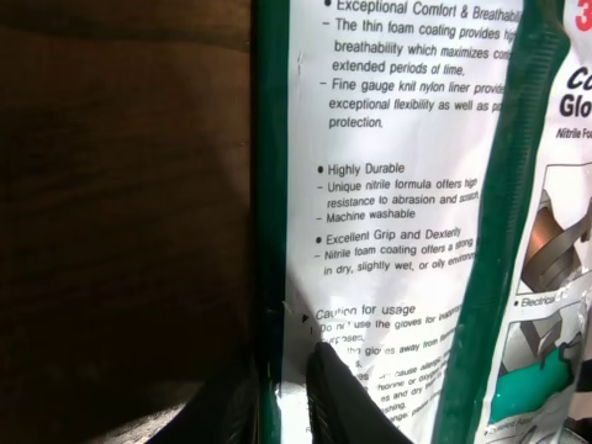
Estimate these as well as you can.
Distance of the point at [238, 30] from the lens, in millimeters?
74 mm
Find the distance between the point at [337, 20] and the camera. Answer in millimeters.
76 mm
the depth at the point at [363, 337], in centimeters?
9.8 cm
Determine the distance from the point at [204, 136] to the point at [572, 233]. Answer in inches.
4.4 in
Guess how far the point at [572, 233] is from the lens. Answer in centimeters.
12.2 cm
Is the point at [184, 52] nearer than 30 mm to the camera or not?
no
